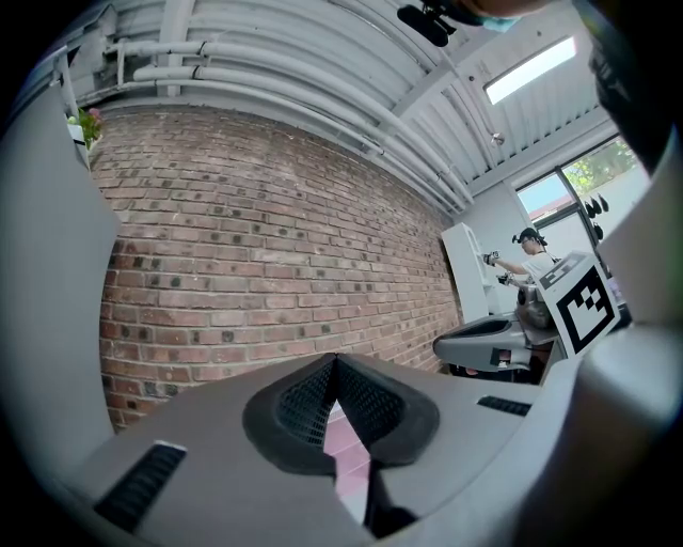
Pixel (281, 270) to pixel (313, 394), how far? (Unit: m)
Roughly 0.579 m.
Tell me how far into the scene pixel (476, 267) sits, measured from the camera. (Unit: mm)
The camera is 1263 mm from pixel (476, 267).
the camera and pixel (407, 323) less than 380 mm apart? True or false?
false
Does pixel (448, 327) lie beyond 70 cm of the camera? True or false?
true
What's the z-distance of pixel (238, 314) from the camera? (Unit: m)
Pixel (238, 314) sits about 0.481 m away.
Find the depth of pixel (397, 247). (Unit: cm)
Pixel (397, 247) sits about 109.9 cm away.
